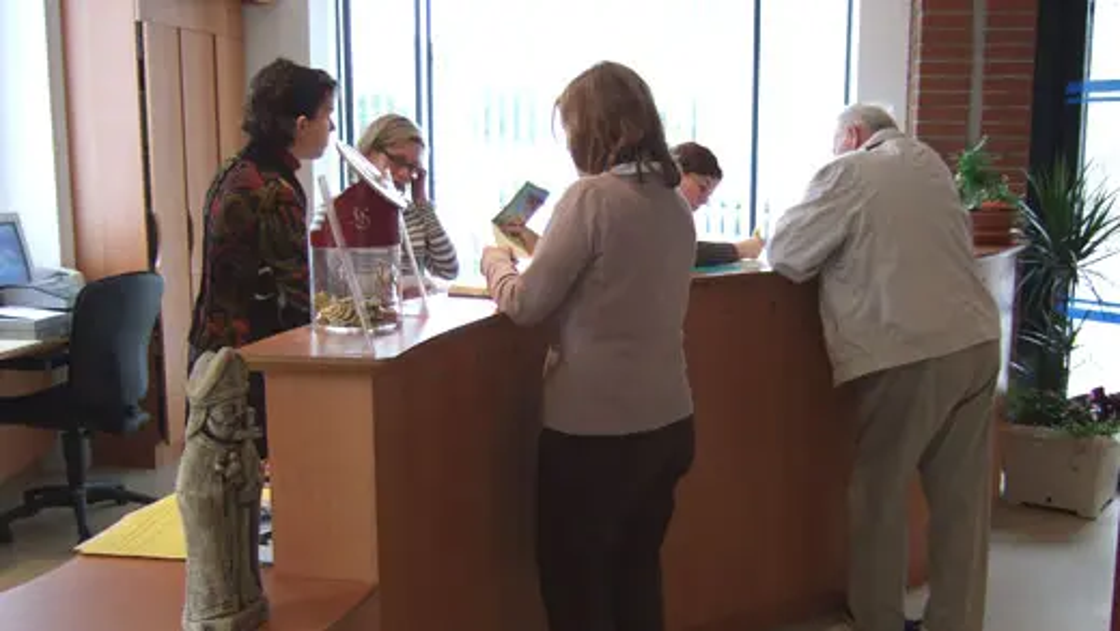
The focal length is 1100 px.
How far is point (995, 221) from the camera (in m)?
3.600
